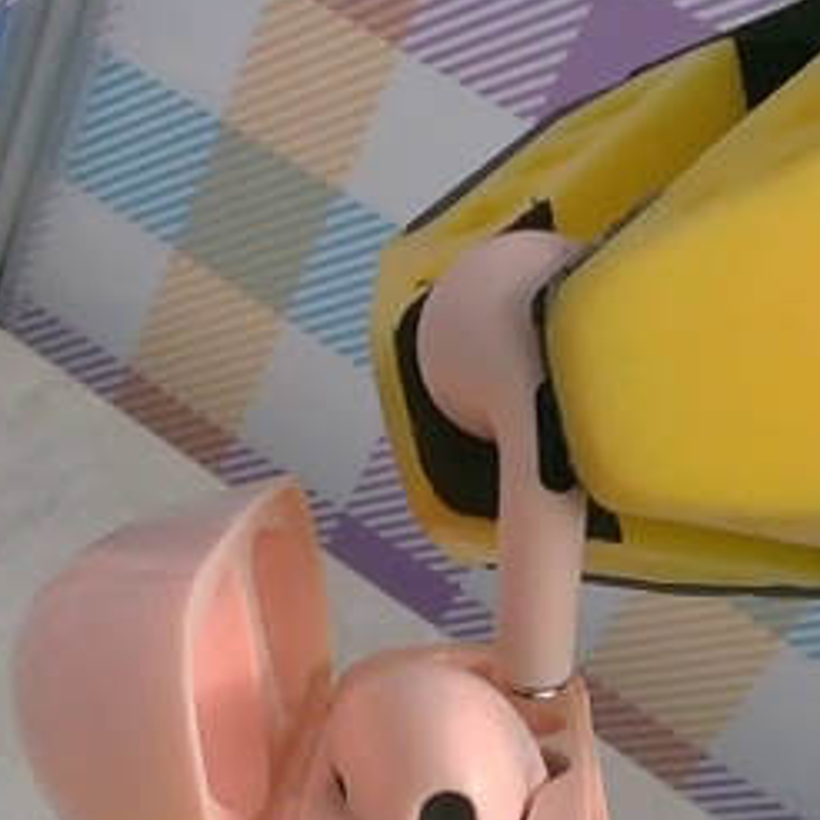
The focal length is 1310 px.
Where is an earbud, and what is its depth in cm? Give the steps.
Location: (478, 341)
Endpoints: (494, 239), (512, 688)
Span in the image = √((512 − 494)² + (688 − 239)²) = 449 px
True span ≈ 3.2 cm
Distance from the camera = focal length × true span ÷ span in the image = 1310 × 3.2 ÷ 449 = 9.3 cm
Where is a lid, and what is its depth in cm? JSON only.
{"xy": [175, 658], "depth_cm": 7.7}
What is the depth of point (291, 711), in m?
0.097
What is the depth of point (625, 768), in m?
0.700
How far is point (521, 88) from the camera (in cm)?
70.9
